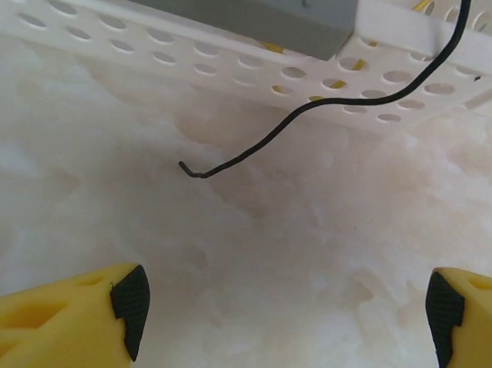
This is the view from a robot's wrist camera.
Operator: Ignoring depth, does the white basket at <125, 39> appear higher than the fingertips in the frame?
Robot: Yes.
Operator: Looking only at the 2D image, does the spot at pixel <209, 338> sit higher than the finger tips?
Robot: No.
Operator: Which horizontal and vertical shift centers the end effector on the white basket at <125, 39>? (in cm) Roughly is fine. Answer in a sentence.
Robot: In the wrist camera view, aligning the jaws with the white basket at <125, 39> takes a move of 5 centimeters to the left and 5 centimeters up.
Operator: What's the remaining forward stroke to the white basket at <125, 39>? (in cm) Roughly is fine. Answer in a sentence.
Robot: Looking down the gripper's axis, the fingertips are behind the white basket at <125, 39> by 5 centimeters.
